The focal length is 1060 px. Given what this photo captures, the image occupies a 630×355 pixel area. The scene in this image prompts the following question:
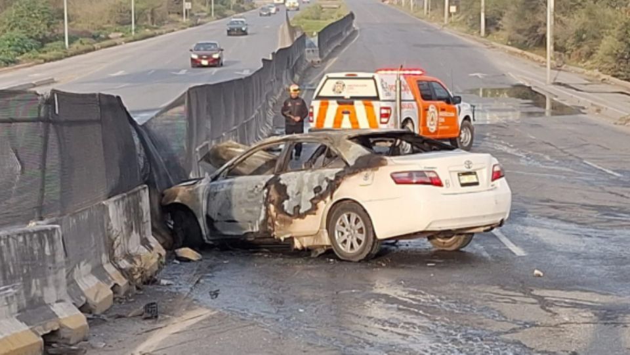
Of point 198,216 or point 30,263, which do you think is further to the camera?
point 198,216

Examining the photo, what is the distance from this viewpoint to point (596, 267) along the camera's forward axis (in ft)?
36.3

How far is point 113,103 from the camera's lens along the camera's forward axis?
11.3 metres

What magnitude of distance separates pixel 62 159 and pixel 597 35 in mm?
53229

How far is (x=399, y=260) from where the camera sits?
11680mm

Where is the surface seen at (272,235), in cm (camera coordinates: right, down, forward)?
(-48, 65, 1209)

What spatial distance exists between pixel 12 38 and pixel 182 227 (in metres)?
68.5

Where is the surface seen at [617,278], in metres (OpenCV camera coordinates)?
(2.98, 0.99, 10.47)

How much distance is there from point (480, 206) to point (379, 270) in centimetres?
135

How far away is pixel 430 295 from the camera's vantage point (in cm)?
978

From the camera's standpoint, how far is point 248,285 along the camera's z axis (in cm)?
1052

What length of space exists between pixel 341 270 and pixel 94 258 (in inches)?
109

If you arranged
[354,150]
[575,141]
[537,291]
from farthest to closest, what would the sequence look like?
[575,141] > [354,150] > [537,291]

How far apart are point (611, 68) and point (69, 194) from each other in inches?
1791

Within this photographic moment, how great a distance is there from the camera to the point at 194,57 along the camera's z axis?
62938 mm

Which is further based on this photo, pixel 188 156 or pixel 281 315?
pixel 188 156

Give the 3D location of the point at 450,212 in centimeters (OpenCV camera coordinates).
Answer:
(142, 37, 1116)

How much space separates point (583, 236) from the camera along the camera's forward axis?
13117 mm

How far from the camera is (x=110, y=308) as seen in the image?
9305mm

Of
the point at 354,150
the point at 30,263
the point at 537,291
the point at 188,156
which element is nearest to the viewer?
the point at 30,263

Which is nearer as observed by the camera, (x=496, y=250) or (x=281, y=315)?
(x=281, y=315)

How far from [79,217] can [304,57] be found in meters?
46.4

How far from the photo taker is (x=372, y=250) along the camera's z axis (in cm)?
1137
